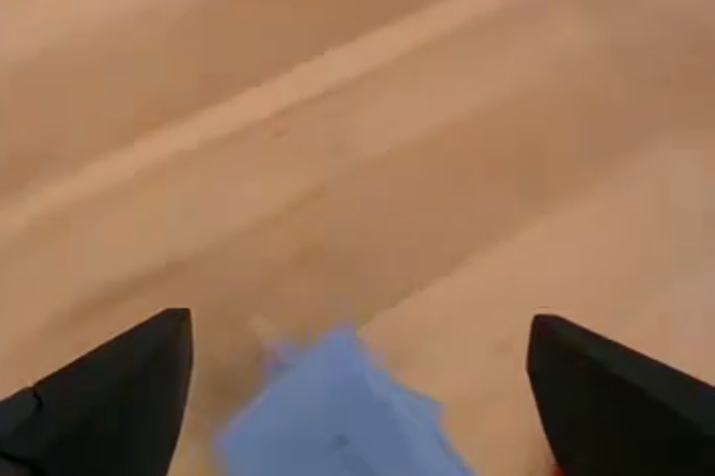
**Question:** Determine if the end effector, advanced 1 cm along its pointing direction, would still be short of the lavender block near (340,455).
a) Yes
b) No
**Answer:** a

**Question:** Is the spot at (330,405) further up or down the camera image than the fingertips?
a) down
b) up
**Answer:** a

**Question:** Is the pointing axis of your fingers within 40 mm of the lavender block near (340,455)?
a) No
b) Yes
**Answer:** a

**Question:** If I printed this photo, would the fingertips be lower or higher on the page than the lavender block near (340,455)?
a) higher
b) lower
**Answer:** a

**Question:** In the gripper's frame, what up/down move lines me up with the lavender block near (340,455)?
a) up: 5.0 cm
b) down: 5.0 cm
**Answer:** b

